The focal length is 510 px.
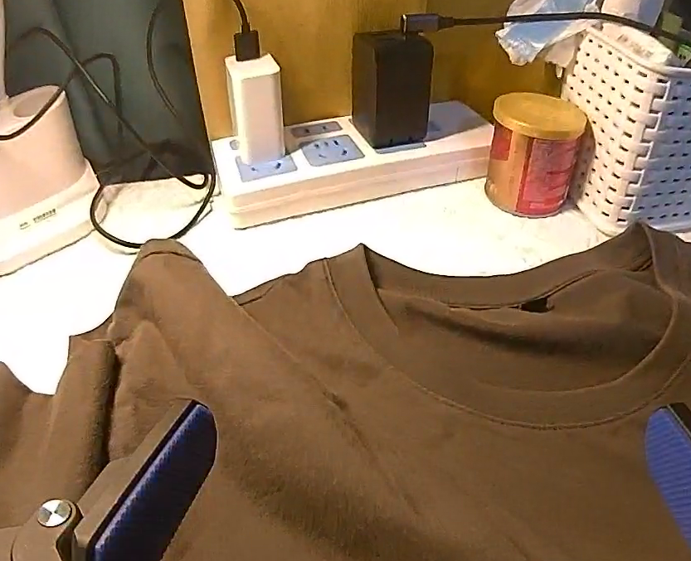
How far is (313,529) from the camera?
6.28 inches

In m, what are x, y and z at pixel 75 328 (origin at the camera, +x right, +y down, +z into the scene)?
(-0.142, 0.026, 0.239)

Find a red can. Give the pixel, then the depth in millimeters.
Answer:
[537,156], 270 millimeters

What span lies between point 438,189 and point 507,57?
10.8 cm

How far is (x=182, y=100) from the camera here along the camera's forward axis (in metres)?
0.318

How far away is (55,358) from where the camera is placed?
0.224m

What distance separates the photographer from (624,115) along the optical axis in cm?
23.6

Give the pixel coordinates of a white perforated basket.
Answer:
[655,127]

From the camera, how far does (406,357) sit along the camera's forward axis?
217mm

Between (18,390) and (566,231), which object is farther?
(566,231)

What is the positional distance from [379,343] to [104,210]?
0.206m

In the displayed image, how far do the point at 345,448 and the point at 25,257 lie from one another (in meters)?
0.237

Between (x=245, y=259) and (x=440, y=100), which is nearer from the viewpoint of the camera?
(x=245, y=259)

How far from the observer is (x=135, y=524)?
3.00 inches

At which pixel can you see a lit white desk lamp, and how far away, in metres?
(19,177), 0.279 metres

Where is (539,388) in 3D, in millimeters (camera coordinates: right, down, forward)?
(81, 47, 202)

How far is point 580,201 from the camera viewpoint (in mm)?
298

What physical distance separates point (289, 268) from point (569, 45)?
0.698 ft

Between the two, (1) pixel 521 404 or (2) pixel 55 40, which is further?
(2) pixel 55 40

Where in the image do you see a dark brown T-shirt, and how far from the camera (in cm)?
[436,457], 18.3 cm

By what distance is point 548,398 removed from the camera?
197mm

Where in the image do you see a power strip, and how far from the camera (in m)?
(353,166), 0.296 m
